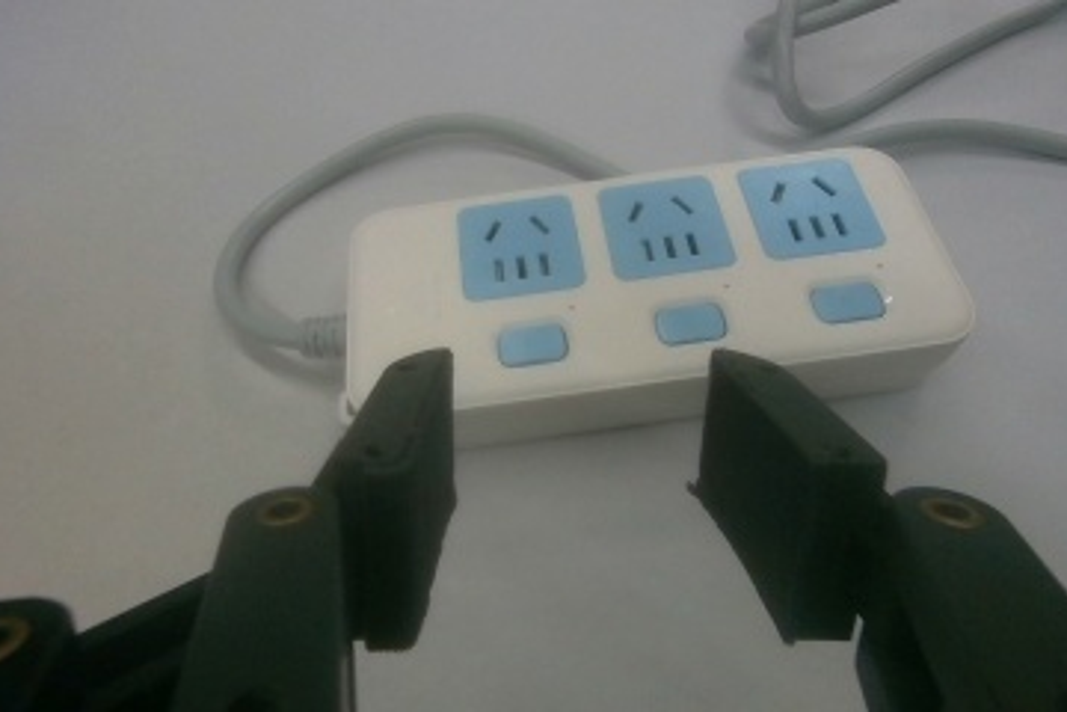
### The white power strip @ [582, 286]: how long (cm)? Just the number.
16.5

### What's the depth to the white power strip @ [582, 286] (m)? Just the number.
0.178

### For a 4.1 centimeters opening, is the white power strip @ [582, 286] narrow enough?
No.

